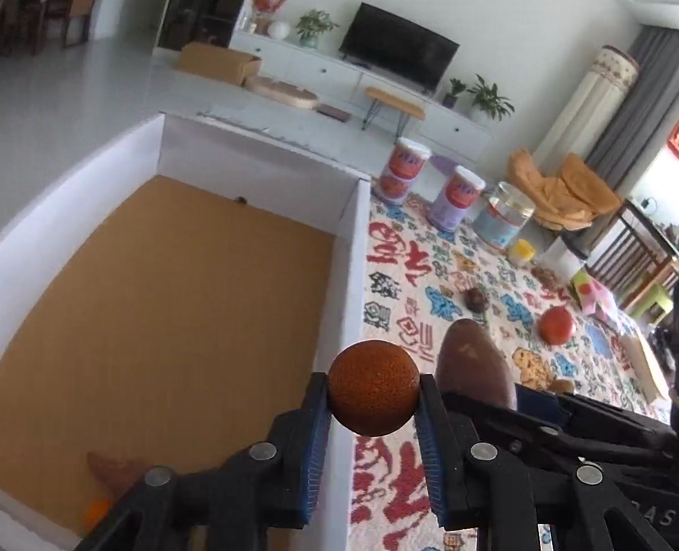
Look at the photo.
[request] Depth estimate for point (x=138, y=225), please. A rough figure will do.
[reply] 38 cm
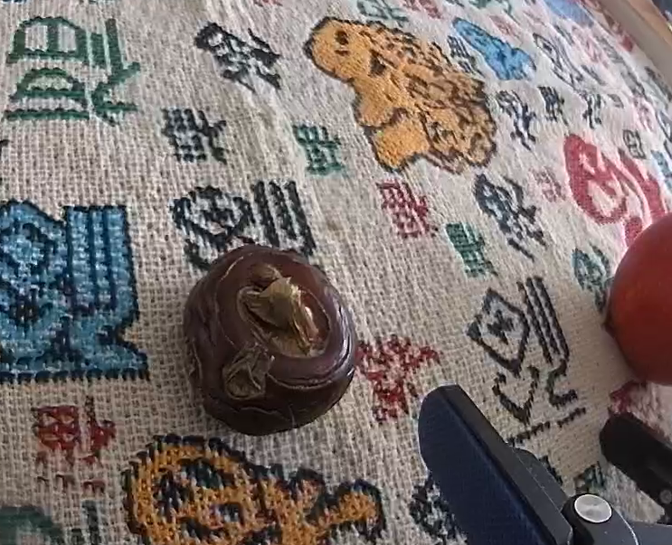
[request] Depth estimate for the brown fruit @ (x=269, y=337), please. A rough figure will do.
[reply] 12 cm
